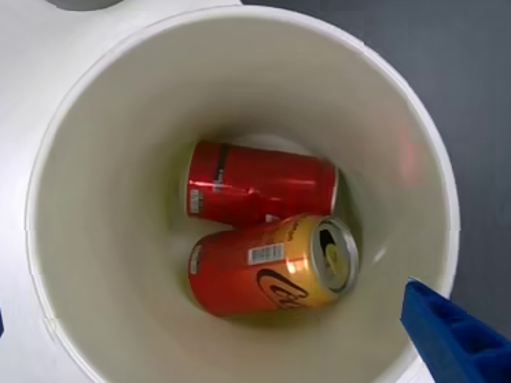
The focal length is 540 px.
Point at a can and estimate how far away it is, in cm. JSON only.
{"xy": [307, 260], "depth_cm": 35.1}
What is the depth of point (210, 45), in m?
0.305
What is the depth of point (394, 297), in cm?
29.3
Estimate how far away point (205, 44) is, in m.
0.302
